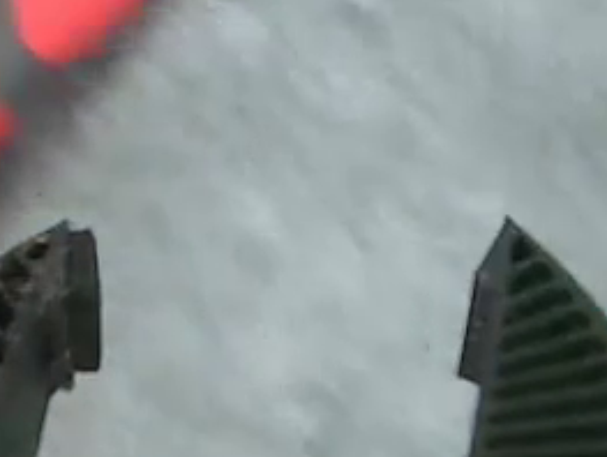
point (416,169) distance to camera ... 25.3 cm
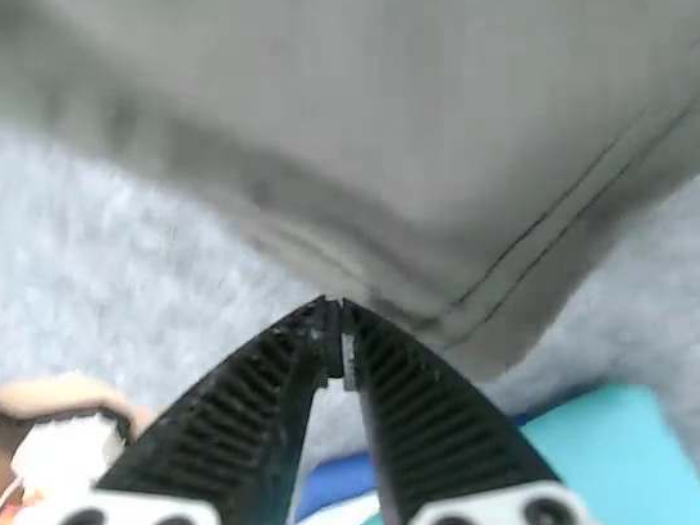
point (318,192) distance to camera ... 15.8 cm
